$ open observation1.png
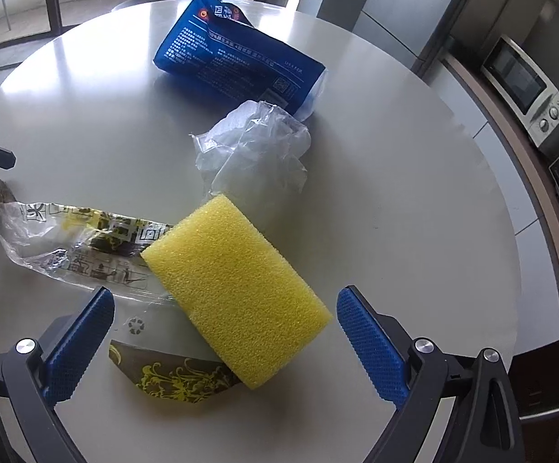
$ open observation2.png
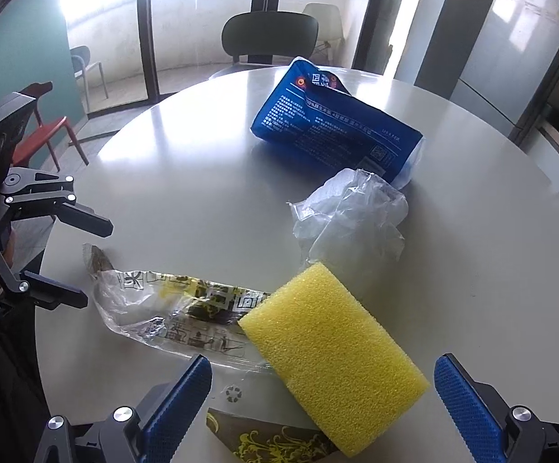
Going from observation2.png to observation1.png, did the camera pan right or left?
Right
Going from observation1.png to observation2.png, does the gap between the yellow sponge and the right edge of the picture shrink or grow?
Shrink
